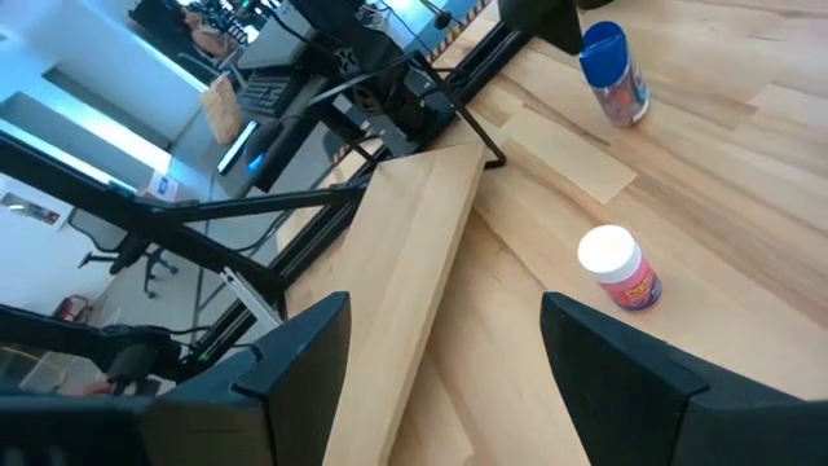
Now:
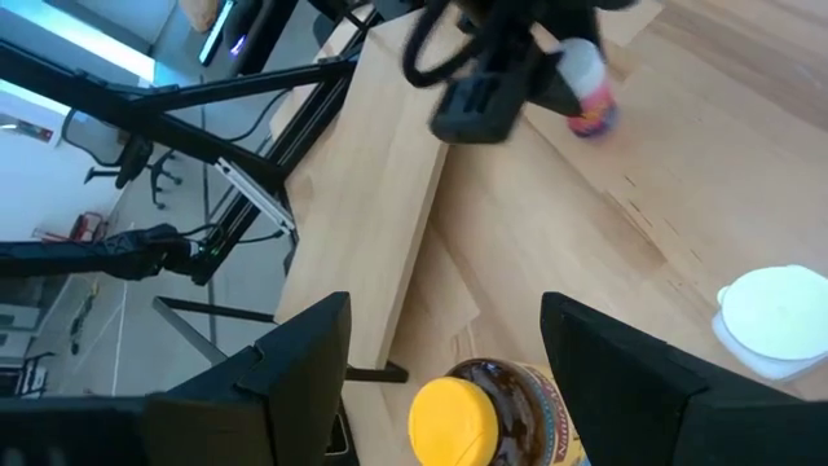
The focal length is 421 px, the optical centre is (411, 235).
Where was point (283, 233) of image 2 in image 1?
hidden
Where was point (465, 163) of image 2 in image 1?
[464, 290]
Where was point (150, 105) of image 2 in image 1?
[170, 217]
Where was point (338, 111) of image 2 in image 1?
[344, 231]
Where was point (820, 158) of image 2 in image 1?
[787, 327]
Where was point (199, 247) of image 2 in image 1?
[190, 351]
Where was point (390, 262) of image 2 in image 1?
[385, 391]
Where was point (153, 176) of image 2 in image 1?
[149, 264]
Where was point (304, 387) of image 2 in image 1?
on the gripper
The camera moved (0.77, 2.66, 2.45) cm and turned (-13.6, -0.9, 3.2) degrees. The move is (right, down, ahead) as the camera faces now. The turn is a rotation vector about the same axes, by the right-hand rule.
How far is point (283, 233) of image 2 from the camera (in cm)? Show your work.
In image 1: hidden, so can't triangulate
Estimated depth: about 64.7 cm
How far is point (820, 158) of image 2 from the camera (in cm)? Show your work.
In image 1: (787, 327)
Lens distortion: small
Corrected for the turn = (787, 327) rotated by (13.6, 0.9, -3.2) degrees = (794, 205)
Parallax in y = 205 - 158 = 47 px
Pixels from centre = 205 - 235 = -30 px
Depth = (focal length * move down - pixels from centre * move ahead) / parallax = (421 * 2.66 - (-30) * 2.45) / 47 = (1119.86 - (-73.5)) / 47 = 1193.36 / 47 = 25.4 cm
